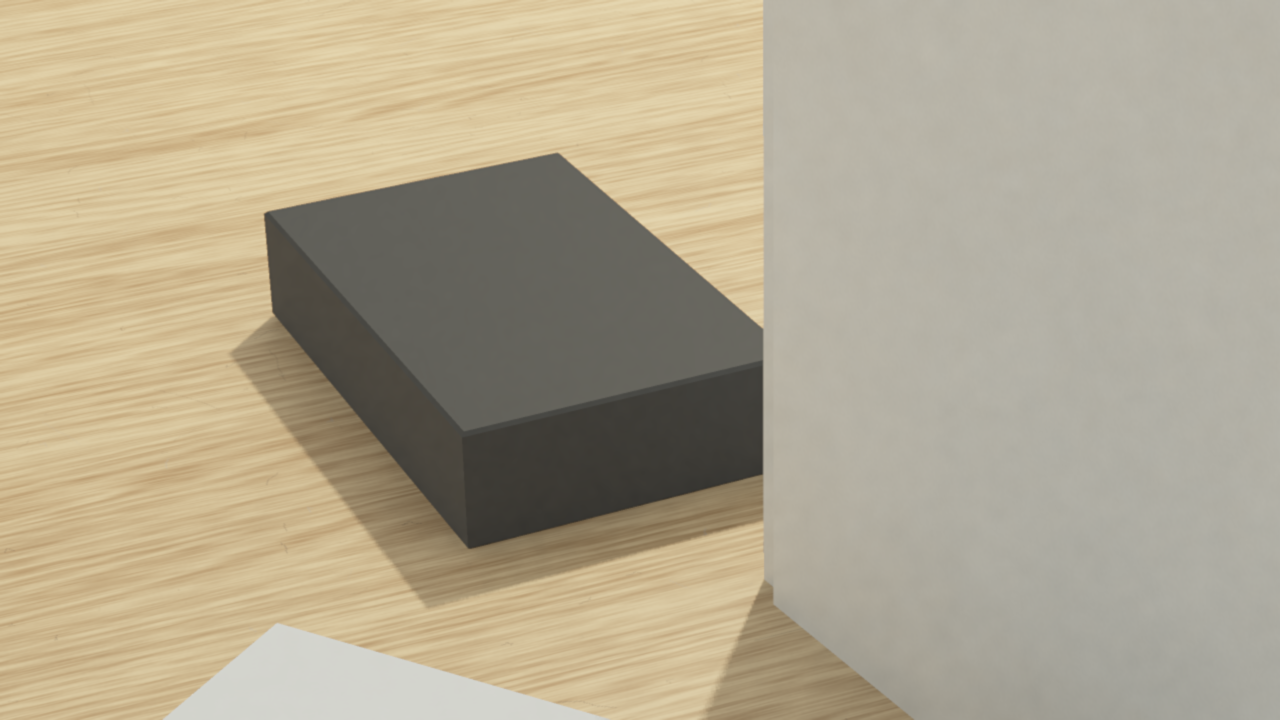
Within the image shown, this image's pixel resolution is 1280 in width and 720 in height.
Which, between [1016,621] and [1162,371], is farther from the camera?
[1016,621]

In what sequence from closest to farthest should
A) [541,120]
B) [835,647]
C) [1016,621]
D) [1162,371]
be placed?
1. [1162,371]
2. [1016,621]
3. [835,647]
4. [541,120]

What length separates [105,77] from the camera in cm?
82.6

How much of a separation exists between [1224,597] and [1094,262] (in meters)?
0.055

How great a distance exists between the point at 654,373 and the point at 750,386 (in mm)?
21

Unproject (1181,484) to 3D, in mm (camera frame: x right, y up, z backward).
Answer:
(83, -19, -446)

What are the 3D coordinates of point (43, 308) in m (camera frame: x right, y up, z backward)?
(-0.141, 0.012, -0.694)

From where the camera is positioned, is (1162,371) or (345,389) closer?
(1162,371)

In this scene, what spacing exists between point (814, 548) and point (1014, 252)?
10.1 centimetres

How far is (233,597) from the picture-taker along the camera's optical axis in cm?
57.7

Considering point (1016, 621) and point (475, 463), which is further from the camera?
point (475, 463)

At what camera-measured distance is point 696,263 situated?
0.709 m

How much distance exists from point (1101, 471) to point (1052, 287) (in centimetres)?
3.0

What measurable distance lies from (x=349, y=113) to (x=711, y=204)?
0.384 feet

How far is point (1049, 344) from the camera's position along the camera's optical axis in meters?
0.467

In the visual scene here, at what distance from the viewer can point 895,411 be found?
0.513 meters

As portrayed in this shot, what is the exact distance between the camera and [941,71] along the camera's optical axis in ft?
1.556

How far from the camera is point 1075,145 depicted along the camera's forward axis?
0.448 m

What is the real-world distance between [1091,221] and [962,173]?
0.109ft

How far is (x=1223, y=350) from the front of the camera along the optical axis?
0.429 meters

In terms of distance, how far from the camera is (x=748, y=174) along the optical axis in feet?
2.481

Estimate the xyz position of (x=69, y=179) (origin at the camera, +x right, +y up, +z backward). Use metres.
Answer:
(-0.149, 0.047, -0.762)

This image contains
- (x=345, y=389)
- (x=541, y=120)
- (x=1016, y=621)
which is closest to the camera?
(x=1016, y=621)
